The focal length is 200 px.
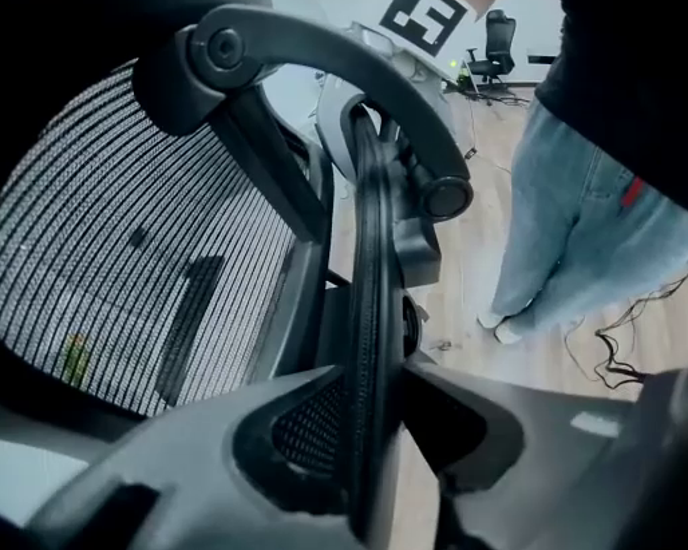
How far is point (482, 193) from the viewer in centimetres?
117.6

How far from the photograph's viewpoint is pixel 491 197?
1.129m

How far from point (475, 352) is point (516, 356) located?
201mm

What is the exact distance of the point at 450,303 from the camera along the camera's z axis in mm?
996

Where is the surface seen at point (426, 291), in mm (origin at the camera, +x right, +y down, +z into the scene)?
(466, 94, 1086)

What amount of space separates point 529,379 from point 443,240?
90.7 cm

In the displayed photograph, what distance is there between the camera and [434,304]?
1034 millimetres

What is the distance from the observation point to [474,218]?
1130 millimetres

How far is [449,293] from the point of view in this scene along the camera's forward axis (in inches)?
40.10

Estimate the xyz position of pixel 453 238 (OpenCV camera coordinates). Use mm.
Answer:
(679, -226, 1141)

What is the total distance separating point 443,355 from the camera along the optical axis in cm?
90.1

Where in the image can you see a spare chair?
(499, 38)

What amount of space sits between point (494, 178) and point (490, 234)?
54.5 centimetres

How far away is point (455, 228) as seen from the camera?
1.163m
